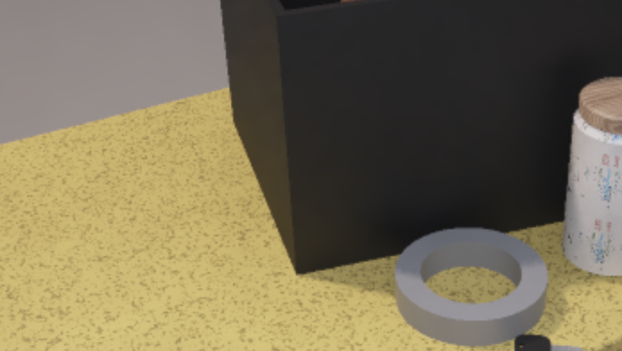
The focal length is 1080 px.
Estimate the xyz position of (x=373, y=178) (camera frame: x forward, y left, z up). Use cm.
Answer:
(82.1, -4.8, -0.2)

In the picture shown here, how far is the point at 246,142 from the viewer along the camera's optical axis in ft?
3.268

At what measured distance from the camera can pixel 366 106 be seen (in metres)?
0.787

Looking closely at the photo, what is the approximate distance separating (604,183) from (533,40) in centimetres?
11.8

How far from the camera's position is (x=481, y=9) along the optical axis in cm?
76.9

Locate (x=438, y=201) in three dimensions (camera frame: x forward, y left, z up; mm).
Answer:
(848, -101, -20)

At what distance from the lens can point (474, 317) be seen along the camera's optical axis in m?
0.757

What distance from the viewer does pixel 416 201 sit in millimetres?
842

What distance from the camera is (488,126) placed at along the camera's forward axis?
0.823 m

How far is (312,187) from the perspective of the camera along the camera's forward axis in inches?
31.92

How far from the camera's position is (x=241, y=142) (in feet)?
3.380
